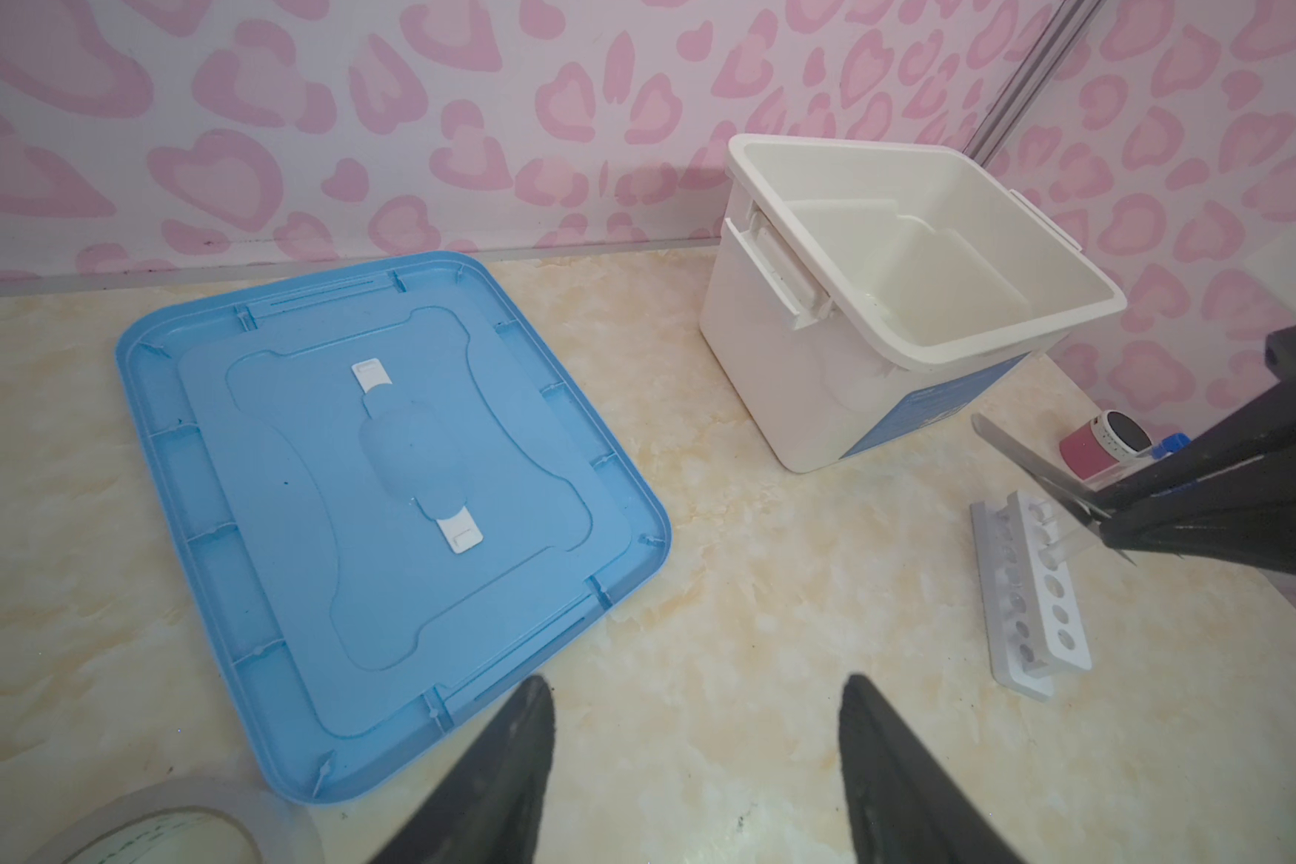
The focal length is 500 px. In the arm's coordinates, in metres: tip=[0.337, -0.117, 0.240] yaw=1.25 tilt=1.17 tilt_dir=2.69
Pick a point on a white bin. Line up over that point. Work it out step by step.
White bin: at (769, 376)
Going straight down, the gripper lands at: (563, 806)
Gap right in the image ≈ 0.123 m
Gap up in the image ≈ 0.271 m
Image right, in the arm's axes = (cos(yaw), sin(yaw)) = (cos(1.25), sin(1.25)) = (0.315, 0.949)
Image up, in the arm's axes = (-sin(yaw), cos(yaw)) = (-0.949, 0.315)
Move = gap right × image right + gap up × image up = 0.123 × (0.315, 0.949) + 0.271 × (-0.949, 0.315) = (-0.218, 0.202) m
New position = tip + move = (0.337, -0.117) + (-0.218, 0.202) = (0.119, 0.085) m
Distance to move = √((-0.218)² + 0.202²) = 0.297 m
Lined up already (within 0.02 m)? 0.297 ≥ 0.02, so no
